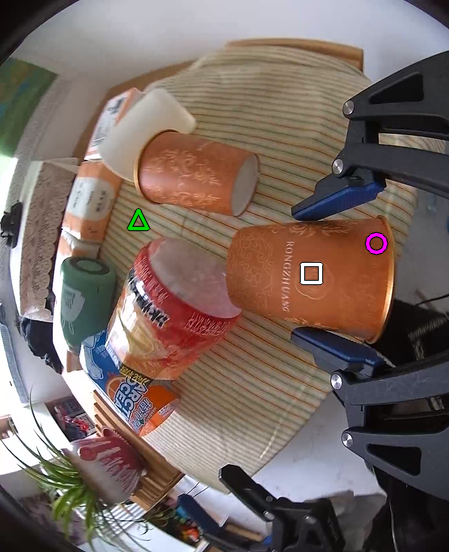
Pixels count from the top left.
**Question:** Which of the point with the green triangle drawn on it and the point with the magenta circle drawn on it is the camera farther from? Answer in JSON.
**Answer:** {"estimate": "point with the green triangle drawn on it"}

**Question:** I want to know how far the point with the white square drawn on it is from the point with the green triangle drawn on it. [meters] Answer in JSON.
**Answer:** {"estimate_m": 0.22}

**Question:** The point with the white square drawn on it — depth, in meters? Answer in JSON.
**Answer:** {"estimate_m": 0.09}

